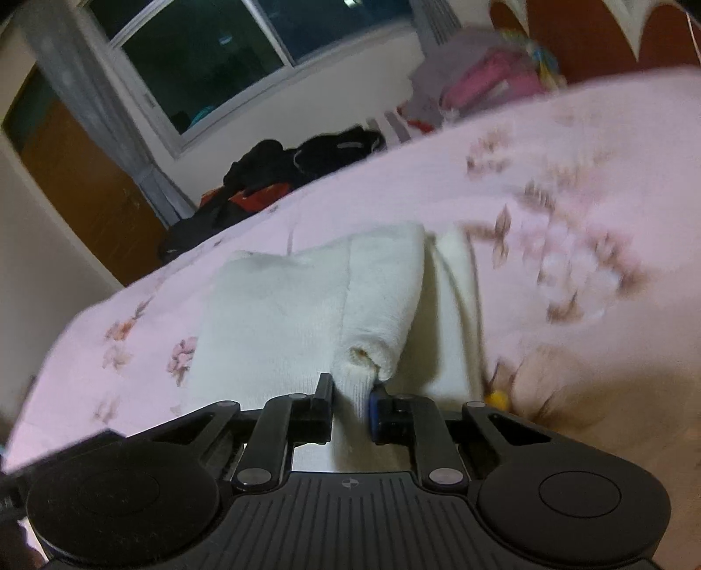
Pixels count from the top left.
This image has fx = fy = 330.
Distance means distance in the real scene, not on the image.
- point-to-point distance the spot at pixel 341,160–the spot at pixel 297,240: 86.0 cm
- the spot at pixel 209,418 distance from lens: 8.1 cm
- the spot at pixel 520,194 distance from viewpoint: 25.2 cm
- range to the spot at pixel 341,160: 109.6 cm
- the spot at pixel 127,293 depth: 56.3 cm
- the spot at pixel 297,240 vs the spot at pixel 171,138 nearer camera: the spot at pixel 297,240
- the spot at pixel 137,254 camera depth: 212.2 cm
